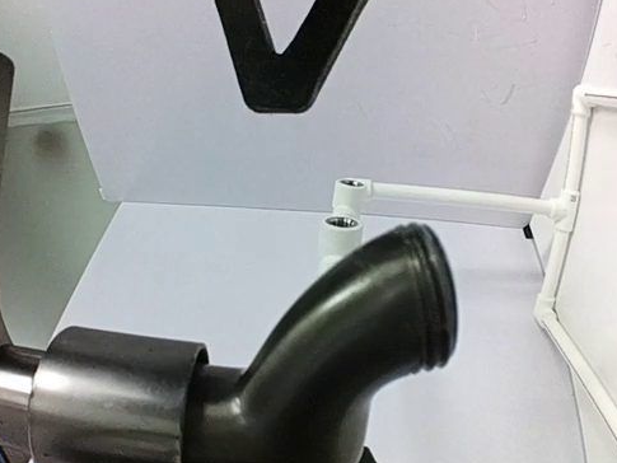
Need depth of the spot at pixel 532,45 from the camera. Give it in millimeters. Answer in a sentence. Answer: Relative to the camera, the spot at pixel 532,45 sits at a depth of 611 mm.
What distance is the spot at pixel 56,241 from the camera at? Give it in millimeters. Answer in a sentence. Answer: In camera coordinates, the spot at pixel 56,241 has a depth of 937 mm.
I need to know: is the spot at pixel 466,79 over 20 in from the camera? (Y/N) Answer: Y
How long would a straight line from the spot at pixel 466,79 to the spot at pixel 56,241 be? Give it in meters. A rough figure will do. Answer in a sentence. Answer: The spot at pixel 466,79 and the spot at pixel 56,241 are 0.96 m apart.
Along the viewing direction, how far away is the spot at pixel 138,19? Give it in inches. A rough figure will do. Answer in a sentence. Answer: In camera coordinates, the spot at pixel 138,19 has a depth of 26 in.
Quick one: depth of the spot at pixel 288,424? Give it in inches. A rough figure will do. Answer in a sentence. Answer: In camera coordinates, the spot at pixel 288,424 has a depth of 2 in.
